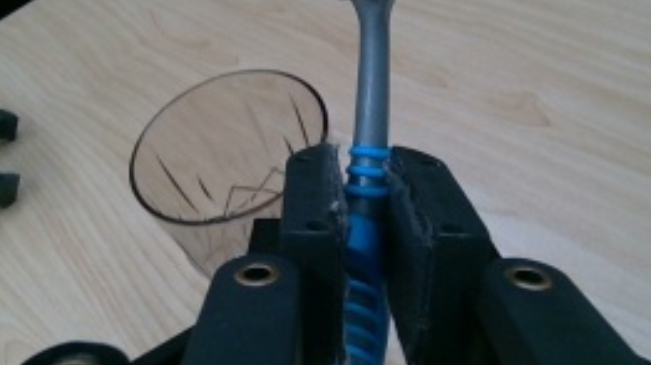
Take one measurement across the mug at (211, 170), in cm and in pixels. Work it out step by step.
Real span: about 7.7 cm
Opposite edges: (162, 220), (302, 79)
Span in pixels = sqrt((302 - 162)^2 + (220 - 79)^2) = 199 px
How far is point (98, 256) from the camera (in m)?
0.313
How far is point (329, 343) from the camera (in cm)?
7.9
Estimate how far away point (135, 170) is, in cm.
20.0
